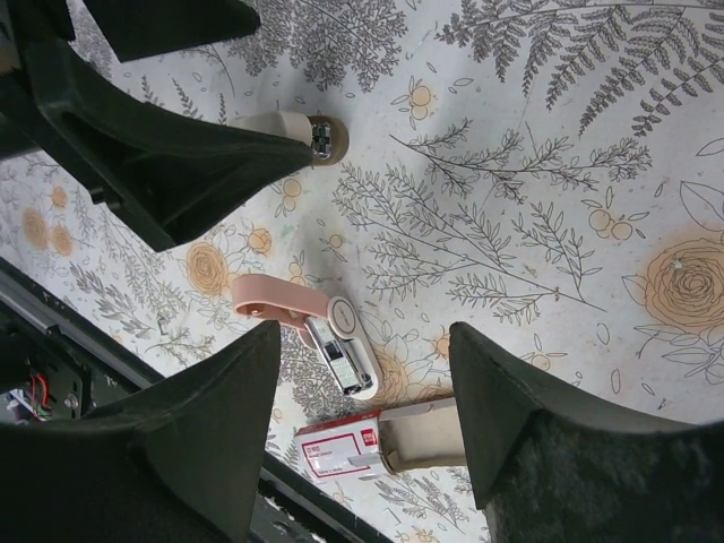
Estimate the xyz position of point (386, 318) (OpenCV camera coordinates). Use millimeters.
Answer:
(12, 25, 262)

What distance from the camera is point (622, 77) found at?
185 millimetres

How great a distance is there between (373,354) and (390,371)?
0.015 metres

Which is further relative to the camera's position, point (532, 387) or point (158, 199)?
point (158, 199)

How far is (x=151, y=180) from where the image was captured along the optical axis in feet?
0.577

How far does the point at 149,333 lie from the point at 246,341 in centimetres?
28.8

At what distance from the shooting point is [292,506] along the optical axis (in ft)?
1.126

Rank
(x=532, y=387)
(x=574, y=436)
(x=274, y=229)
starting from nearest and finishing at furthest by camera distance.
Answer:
(x=574, y=436)
(x=532, y=387)
(x=274, y=229)

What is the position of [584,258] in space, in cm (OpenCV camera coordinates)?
(10.3, -0.9, 20.7)

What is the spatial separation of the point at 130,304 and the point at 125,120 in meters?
0.273

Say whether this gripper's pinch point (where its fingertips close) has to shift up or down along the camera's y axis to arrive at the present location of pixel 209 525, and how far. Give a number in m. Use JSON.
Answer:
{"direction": "down", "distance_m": 0.030}

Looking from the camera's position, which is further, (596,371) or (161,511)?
(596,371)

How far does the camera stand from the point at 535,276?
0.718 feet

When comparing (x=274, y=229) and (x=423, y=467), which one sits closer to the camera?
(x=423, y=467)

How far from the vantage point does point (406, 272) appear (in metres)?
0.250

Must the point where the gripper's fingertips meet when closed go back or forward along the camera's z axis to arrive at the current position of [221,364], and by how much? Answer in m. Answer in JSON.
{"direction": "back", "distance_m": 0.047}

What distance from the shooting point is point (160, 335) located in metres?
0.361

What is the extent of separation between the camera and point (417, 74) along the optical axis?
0.729ft

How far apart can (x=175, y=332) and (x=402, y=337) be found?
195mm

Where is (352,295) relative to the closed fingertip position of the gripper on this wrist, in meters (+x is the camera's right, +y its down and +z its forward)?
(-0.008, -0.007, 0.120)

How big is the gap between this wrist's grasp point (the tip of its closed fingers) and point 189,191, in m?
0.102

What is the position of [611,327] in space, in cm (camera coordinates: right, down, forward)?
(11.6, 2.4, 20.8)

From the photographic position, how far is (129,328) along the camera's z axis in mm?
378

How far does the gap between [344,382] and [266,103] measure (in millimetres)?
174

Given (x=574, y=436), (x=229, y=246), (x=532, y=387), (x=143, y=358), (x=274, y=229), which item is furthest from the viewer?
(x=143, y=358)

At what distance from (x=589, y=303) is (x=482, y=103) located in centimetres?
10.9

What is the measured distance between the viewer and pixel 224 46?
27.0 cm
